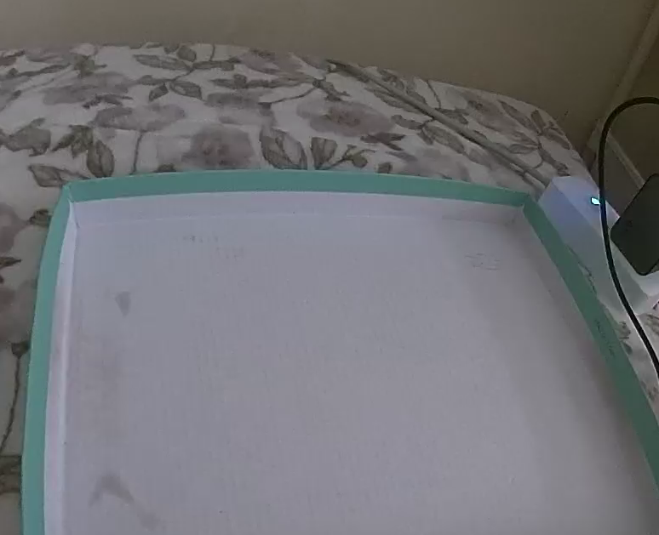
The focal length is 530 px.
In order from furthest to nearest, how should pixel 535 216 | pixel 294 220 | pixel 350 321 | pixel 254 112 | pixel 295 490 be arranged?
pixel 254 112 > pixel 535 216 > pixel 294 220 > pixel 350 321 > pixel 295 490

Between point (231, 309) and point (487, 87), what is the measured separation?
1.516ft

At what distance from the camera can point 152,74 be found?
42.2cm

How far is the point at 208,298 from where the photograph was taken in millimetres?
255

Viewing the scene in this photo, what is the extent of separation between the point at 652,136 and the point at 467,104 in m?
0.268

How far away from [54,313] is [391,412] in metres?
0.163

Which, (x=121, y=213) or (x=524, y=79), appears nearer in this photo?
(x=121, y=213)

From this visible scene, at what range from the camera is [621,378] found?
0.262 m

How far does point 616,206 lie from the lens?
522 mm

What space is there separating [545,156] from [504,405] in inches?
11.97

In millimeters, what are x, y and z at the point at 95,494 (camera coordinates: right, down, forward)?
(-91, 86, 176)

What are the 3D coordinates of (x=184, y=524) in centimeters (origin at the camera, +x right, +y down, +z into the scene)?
(-5.5, 9.7, 17.6)

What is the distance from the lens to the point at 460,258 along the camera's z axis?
0.318 metres

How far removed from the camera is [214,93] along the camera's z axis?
0.410 meters

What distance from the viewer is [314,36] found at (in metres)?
0.527

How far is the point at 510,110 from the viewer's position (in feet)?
1.708

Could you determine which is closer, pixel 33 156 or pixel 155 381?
pixel 155 381

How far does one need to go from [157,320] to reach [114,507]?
0.094m

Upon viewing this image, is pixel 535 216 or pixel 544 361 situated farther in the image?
pixel 535 216

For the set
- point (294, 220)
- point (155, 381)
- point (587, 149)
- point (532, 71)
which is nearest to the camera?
point (155, 381)

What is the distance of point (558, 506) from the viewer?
0.714ft

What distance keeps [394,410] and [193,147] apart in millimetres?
216

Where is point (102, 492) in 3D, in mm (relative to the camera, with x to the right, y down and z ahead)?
(-89, 86, 177)
